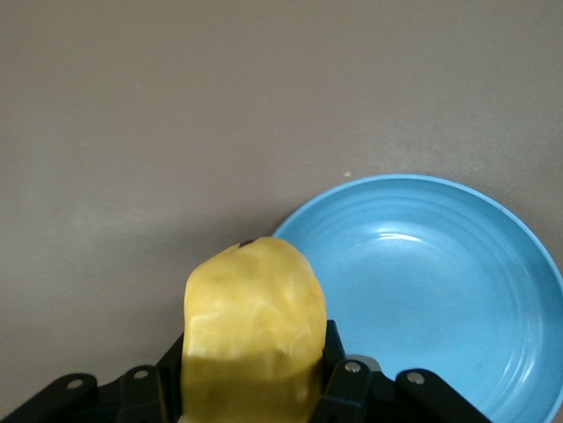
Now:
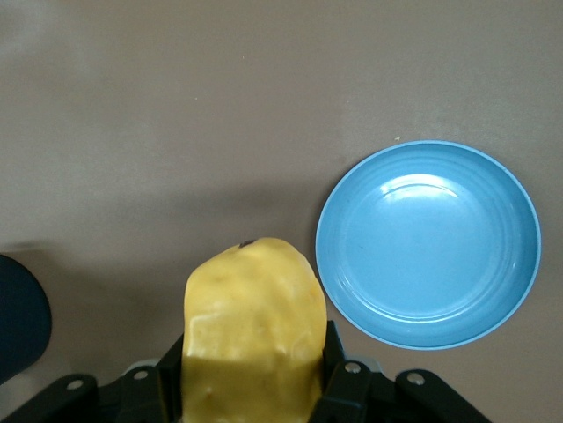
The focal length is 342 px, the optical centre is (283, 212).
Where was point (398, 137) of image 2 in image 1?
[347, 173]
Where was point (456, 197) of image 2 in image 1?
[437, 250]
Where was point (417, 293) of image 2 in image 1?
hidden
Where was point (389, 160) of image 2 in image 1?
[337, 207]
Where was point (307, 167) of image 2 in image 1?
[231, 224]
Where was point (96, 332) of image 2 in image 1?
out of view
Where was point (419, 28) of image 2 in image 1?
[359, 28]
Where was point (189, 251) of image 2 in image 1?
[87, 348]
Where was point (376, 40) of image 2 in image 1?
[306, 49]
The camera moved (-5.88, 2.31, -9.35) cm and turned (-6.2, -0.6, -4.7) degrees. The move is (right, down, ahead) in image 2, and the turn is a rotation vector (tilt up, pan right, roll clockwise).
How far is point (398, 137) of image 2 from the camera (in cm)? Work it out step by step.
Match in image 1: (347, 173)
Lens distortion: small
Without the rotation = (347, 173) rotated by (6.2, 0.6, 4.7) degrees = (356, 140)
Parallax in x = 356 - 398 = -42 px
Pixels from centre = 356 - 283 = 73 px
Depth = (focal length × move right - pixels from centre × move ahead) / parallax = (342 × (-5.88) - 73 × (-9.35)) / (-42) = (-2010.96 - (-682.55)) / (-42) = -1328.41 / (-42) = 31.6 cm
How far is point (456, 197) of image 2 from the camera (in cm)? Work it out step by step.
Match in image 1: (437, 250)
Lens distortion: small
Without the rotation = (437, 250) rotated by (6.2, 0.6, 4.7) degrees = (438, 226)
Parallax in y = 226 - 197 = 29 px
Pixels from centre = 226 - 212 = 14 px
Depth = (focal length × move down - pixels from centre × move ahead) / parallax = (342 × 2.31 - 14 × (-9.35)) / 29 = (790.02 - (-130.9)) / 29 = 920.92 / 29 = 31.8 cm
